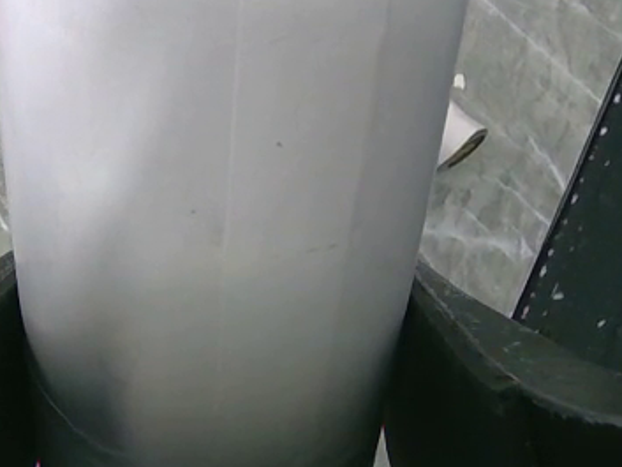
> What is the depth value of point (233, 131)?
7.2 centimeters.
> How far away does point (25, 275) sit from the point where this was shot?
9.2 centimeters.
> Okay, how far behind point (587, 388) does point (515, 207) sit?
28.2 centimeters.
> How far does the camera sit from point (369, 224)?
8.4 centimeters.
